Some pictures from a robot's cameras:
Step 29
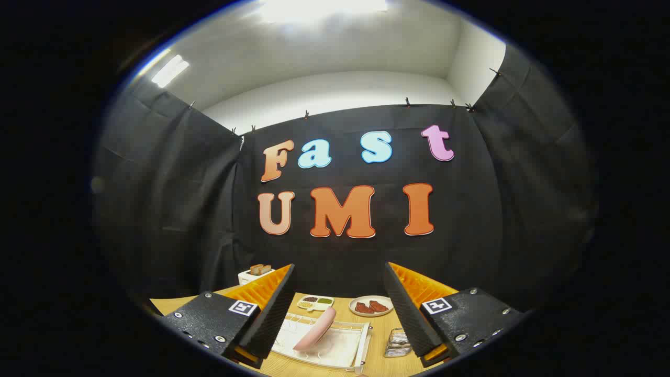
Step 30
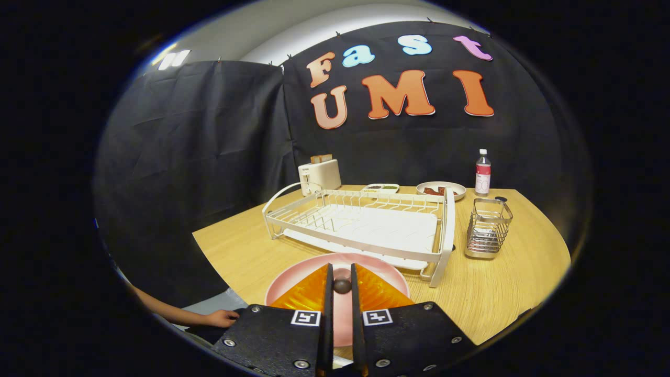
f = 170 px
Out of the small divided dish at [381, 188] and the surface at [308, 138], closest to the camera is the small divided dish at [381, 188].
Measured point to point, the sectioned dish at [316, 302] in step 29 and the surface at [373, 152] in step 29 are 0.925 m apart.
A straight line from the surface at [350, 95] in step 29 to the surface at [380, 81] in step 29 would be 0.505 m long.
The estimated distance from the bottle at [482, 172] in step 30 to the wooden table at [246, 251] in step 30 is 0.759 m.
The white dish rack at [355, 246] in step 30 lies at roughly 0.236 m from the camera.
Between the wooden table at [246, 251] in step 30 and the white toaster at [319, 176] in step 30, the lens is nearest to the wooden table.
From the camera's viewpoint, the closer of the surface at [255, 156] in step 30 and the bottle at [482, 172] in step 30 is the bottle at [482, 172] in step 30.
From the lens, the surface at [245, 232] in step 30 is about 0.434 m away.
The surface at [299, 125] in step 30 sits 1.064 m from the camera.
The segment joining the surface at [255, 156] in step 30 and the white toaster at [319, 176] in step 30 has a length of 0.571 m.
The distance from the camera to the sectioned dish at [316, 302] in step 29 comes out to 0.627 m.
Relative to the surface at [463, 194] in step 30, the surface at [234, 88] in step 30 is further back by 0.292 m.
